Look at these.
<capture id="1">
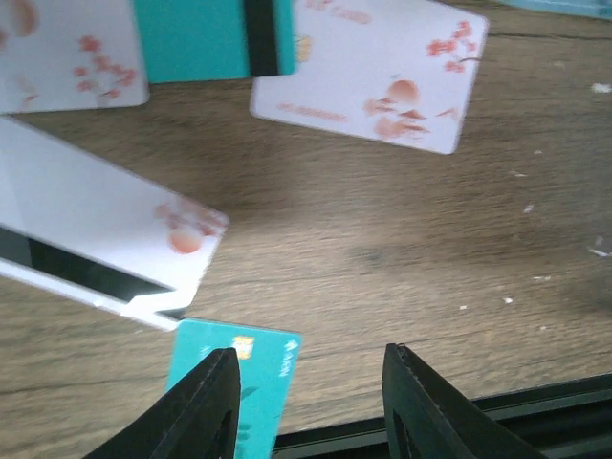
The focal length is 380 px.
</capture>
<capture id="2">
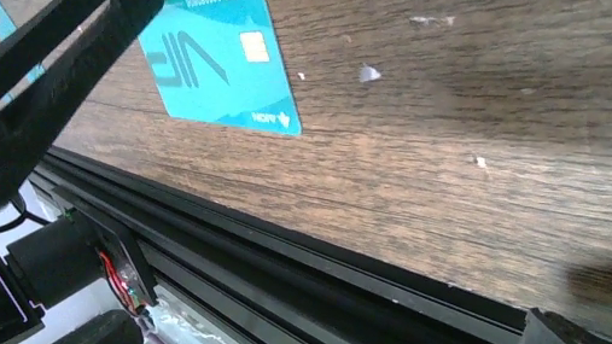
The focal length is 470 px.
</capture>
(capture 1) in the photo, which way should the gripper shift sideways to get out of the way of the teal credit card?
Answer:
Right.
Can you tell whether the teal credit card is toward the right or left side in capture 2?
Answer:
Left.
